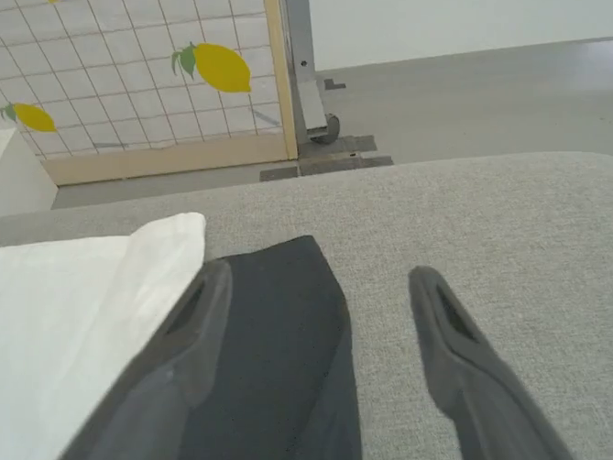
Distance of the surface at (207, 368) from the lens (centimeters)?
I'd estimate 8.6cm.

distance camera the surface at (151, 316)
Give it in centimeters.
Roughly 23.0cm from the viewpoint.

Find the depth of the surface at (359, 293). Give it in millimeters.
239mm from the camera.

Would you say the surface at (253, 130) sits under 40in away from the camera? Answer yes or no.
yes

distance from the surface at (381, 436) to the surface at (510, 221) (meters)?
Somewhere around 0.154m.

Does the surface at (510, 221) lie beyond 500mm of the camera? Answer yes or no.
no

